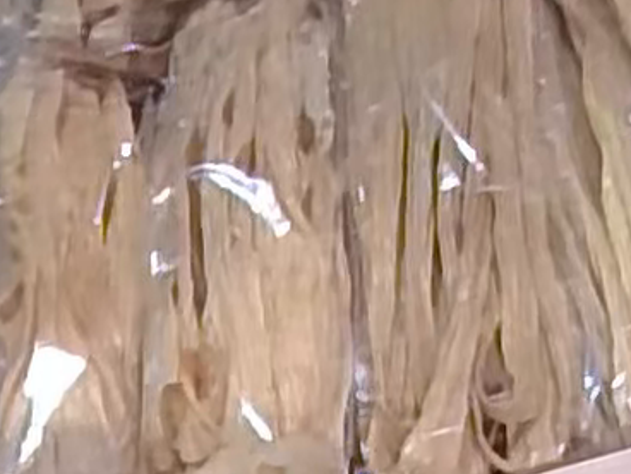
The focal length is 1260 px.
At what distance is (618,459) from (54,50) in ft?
1.384

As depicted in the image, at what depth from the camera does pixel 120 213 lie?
2.227ft

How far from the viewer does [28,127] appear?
70.0cm

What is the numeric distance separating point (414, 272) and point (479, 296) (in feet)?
0.109

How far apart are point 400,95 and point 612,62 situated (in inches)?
4.50

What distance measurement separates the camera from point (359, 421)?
1.766 ft

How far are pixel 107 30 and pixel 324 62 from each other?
0.509 feet

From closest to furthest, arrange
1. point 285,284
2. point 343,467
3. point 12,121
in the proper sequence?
point 343,467
point 285,284
point 12,121

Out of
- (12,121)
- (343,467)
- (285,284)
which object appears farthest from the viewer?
(12,121)

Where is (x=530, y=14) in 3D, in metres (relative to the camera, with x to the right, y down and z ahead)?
(0.113, -0.117, 0.669)

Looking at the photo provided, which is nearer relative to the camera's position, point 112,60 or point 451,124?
point 451,124

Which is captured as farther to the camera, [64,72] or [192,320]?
[64,72]

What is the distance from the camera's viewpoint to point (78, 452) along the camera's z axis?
55.0 centimetres

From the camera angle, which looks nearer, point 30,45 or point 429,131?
point 429,131

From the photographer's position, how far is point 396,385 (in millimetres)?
558

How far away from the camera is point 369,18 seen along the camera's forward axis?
0.672 meters

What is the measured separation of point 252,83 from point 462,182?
5.15 inches

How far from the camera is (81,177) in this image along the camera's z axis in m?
0.686

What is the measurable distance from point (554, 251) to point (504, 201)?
3.4 centimetres

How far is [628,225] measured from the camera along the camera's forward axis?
2.005 feet

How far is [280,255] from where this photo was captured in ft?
1.954

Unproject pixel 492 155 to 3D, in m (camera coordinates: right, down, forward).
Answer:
(0.084, -0.038, 0.599)

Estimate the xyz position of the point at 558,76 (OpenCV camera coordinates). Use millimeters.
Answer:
(127, -84, 669)
